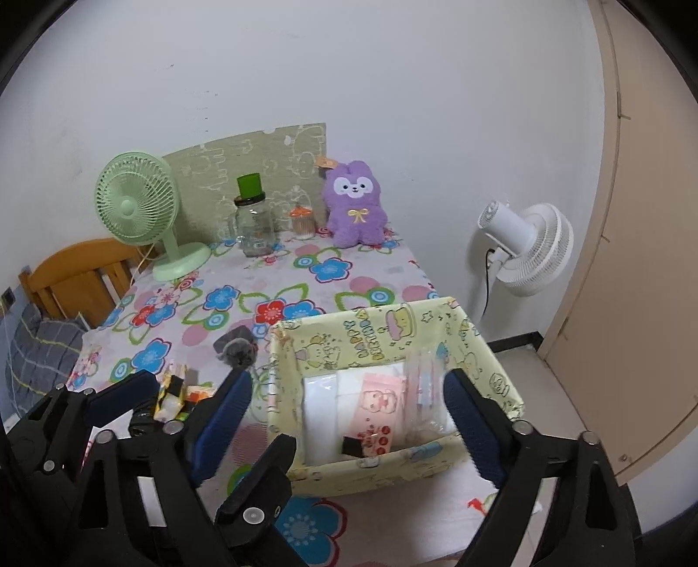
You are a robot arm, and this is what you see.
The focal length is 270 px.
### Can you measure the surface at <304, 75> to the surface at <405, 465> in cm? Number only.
73.4

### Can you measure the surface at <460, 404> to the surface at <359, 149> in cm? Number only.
66.2

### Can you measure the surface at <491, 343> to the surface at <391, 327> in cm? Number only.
112.0

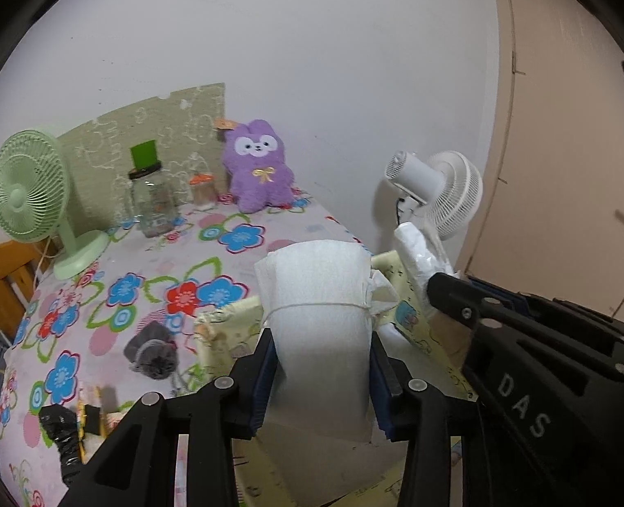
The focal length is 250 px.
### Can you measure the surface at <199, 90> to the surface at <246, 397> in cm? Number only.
60.5

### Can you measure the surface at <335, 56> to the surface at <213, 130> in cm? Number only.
36.4

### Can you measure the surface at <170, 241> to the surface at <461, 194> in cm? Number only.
67.0

